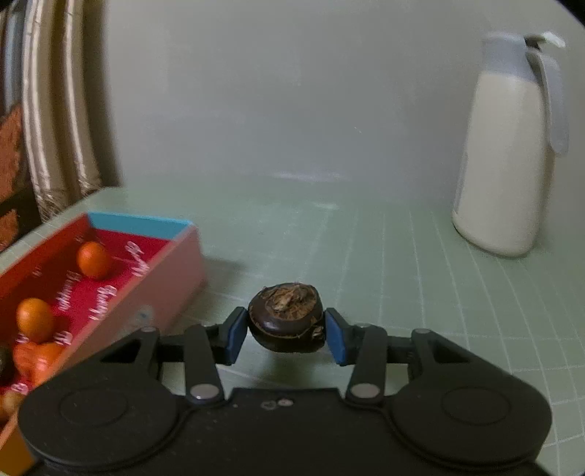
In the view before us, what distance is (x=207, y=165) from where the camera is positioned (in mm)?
484

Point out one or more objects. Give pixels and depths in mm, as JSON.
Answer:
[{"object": "jug", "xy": [508, 157], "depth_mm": 199}, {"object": "box", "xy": [160, 278], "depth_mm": 174}, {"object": "fruit", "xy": [286, 317], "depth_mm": 116}, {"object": "table", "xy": [420, 278], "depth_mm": 233}]

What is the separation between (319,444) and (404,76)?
41.4cm

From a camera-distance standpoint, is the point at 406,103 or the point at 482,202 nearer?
the point at 482,202

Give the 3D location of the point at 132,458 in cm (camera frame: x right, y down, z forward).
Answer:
(-2.7, 3.7, 3.2)

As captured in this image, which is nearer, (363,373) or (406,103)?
(363,373)

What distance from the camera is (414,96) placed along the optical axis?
0.310m

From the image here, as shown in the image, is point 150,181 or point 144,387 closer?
point 144,387

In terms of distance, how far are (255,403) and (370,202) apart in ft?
1.226

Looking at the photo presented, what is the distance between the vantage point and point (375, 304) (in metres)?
0.209

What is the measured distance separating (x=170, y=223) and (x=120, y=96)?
1.635 ft

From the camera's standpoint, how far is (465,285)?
0.713ft

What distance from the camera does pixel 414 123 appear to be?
0.331m

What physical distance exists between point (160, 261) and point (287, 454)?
0.160 metres

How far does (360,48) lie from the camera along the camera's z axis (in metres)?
0.302

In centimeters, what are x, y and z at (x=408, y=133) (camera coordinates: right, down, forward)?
(17.9, -16.7, 34.0)

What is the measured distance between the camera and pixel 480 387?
0.048 m

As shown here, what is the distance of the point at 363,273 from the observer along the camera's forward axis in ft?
0.801
